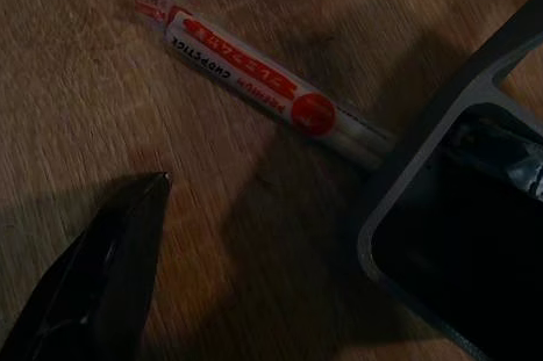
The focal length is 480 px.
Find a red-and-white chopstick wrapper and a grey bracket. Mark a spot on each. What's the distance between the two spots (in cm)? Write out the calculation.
Red-and-white chopstick wrapper: at (257, 79), depth ≈ 11.8 cm
Grey bracket: at (507, 146), depth ≈ 8.3 cm
Gap in the image plane ≈ 4.7 cm
Depth gap = 11.8 − 8.3 = 3.5 cm
Total distance = √(gap in the image plane² + depth gap²) = √(4.7² + 3.5²) = 5.9 cm
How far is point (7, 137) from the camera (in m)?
0.12
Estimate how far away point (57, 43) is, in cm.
12.4
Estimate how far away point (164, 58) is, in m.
0.12
